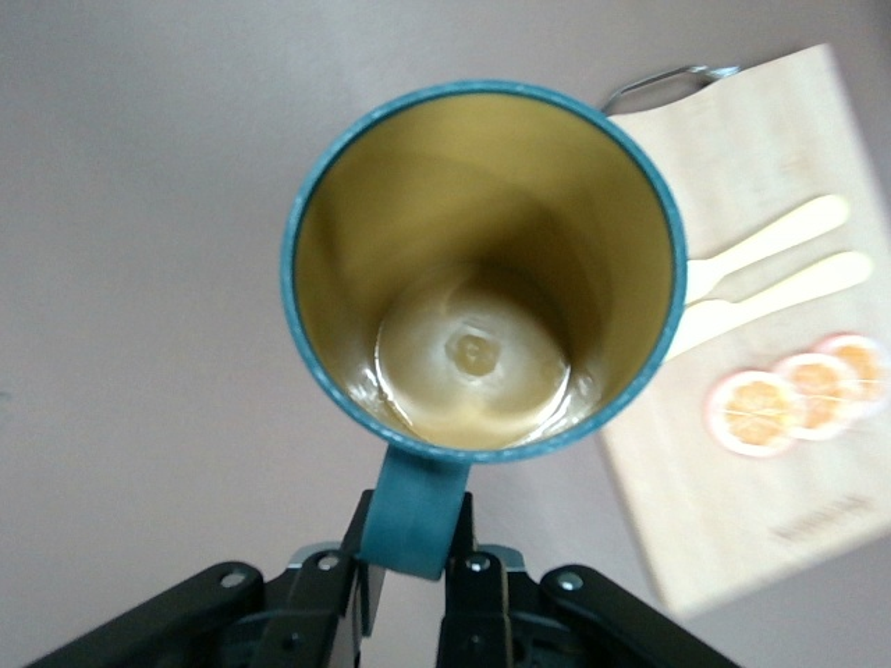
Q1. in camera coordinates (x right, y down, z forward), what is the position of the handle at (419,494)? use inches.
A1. (-0.3, 1.4, 5.0)

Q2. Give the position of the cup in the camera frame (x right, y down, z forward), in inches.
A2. (0.5, -1.2, 7.3)

